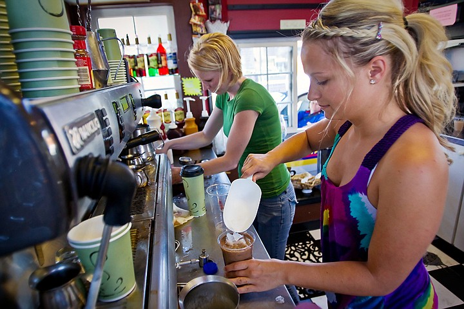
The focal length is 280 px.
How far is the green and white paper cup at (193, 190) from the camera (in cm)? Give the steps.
Edge pixels: (192, 164), (195, 217)
Actual span: about 24.6 cm
Span in the image = sqrt((195 - 192)^2 + (217 - 164)^2) = 53 px
Depth = focal length * actual span / span in the image = 280 * 24.6 / 53 = 130.0 cm
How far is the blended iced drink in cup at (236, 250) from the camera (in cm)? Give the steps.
Edge pixels: (217, 241), (254, 241)
Actual span: about 11.6 cm
Span in the image = 254 - 217 = 37 px
Depth = focal length * actual span / span in the image = 280 * 11.6 / 37 = 87.8 cm
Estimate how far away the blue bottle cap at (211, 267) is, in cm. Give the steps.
Edge pixels: (202, 268), (218, 268)
Actual span: about 5.1 cm
Span in the image = 218 - 202 = 16 px
Depth = focal length * actual span / span in the image = 280 * 5.1 / 16 = 89.2 cm
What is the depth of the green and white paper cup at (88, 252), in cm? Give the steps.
Edge pixels: (101, 214), (101, 301)
Actual span: about 17.5 cm
Span in the image = 301 - 214 = 87 px
Depth = focal length * actual span / span in the image = 280 * 17.5 / 87 = 56.3 cm
